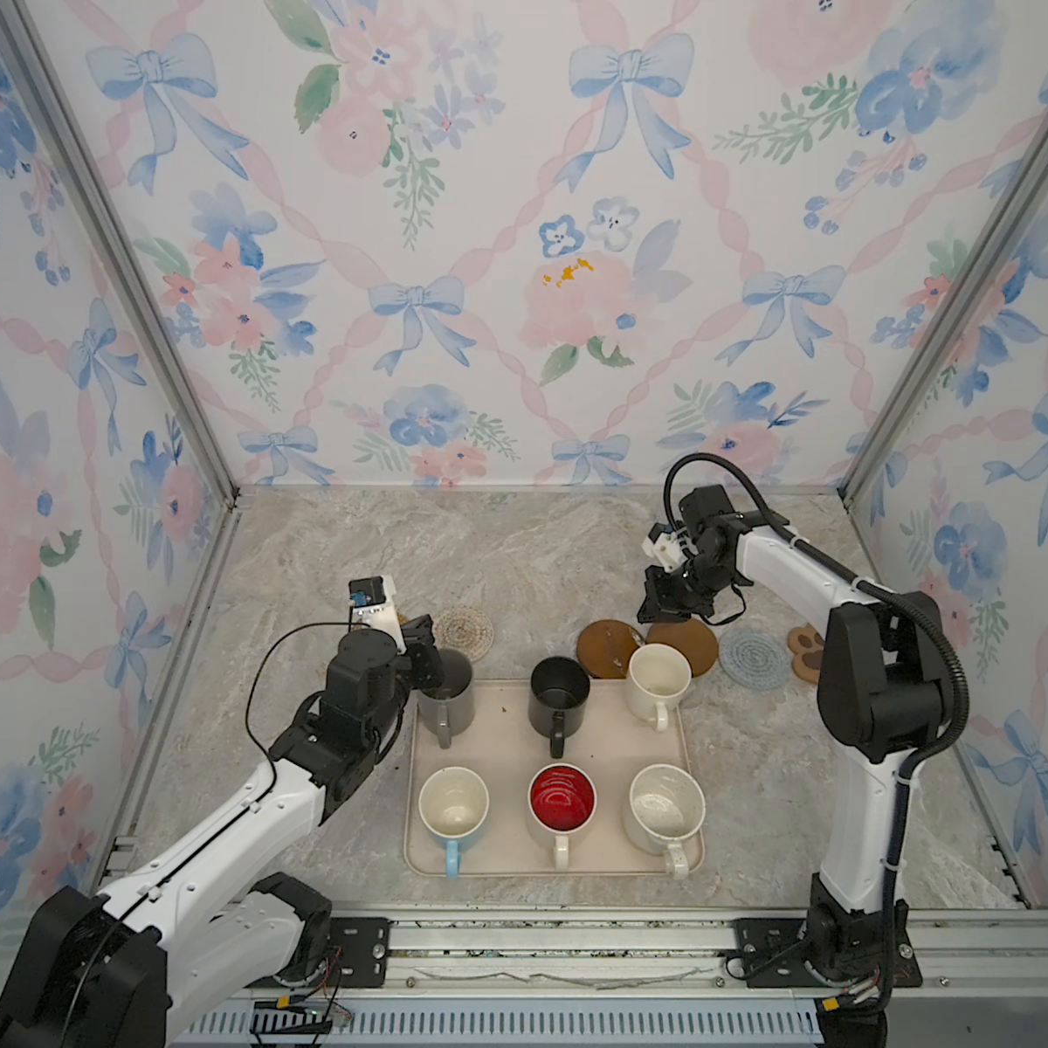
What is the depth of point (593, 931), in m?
0.783
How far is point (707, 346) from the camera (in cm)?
104.0
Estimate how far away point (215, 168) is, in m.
0.834
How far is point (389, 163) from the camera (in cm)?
84.1
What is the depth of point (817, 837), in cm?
84.3
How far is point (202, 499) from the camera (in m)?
1.192
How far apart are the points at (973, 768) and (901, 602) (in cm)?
56.5
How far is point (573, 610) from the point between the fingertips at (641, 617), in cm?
12.3
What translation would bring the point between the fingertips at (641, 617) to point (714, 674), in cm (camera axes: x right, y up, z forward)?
11.3, -8.7, 0.5
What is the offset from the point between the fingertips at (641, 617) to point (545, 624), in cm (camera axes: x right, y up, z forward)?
-14.1, -1.7, 6.0
